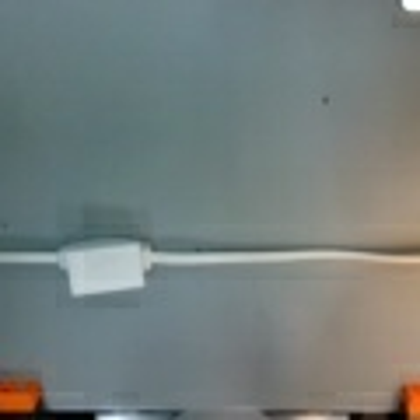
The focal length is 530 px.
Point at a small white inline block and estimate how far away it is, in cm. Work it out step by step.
Pixel: (103, 267)
Edge pixels: (68, 270), (148, 261)
Size in the image = √((148 - 68)² + (270 - 261)²) = 81 px
True size ≈ 4.8 cm
Distance = focal length × true size / size in the image = 530 × 4.8 / 81 = 31.4 cm
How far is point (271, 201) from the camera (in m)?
0.334
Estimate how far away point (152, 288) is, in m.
0.357
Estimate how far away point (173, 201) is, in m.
0.334
